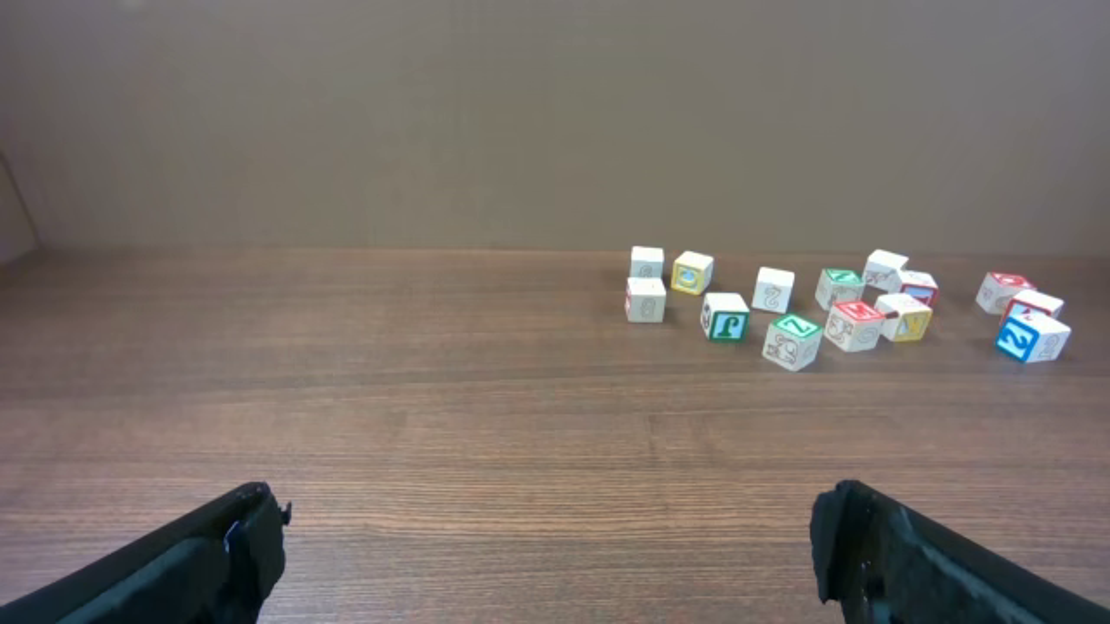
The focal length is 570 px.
**From where the camera stands, is the green-faced cube at (722, 304) or the yellow-faced cube at (691, 274) closer? Answer in JSON.**
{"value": "green-faced cube"}

